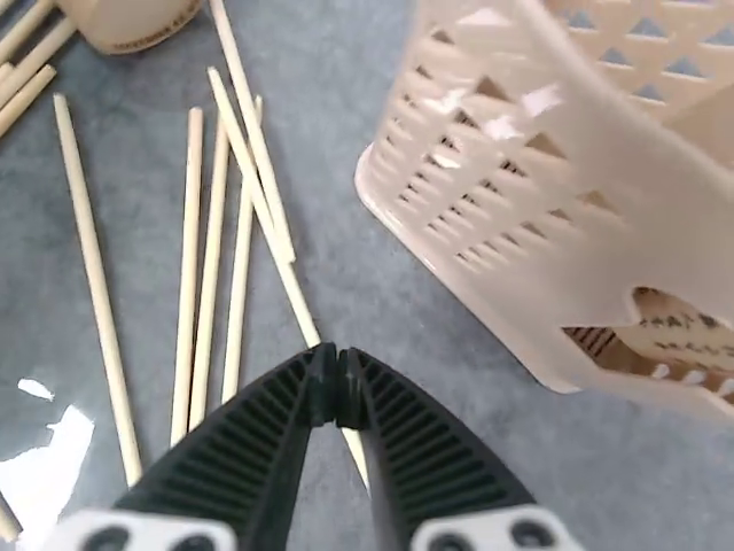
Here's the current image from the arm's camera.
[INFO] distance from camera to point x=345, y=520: 21.9 cm.
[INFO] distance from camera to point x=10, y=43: 21.8 cm.
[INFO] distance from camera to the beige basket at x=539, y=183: 11.8 cm.
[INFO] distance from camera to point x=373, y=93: 24.0 cm.
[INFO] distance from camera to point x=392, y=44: 24.4 cm.
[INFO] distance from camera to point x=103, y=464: 20.8 cm.
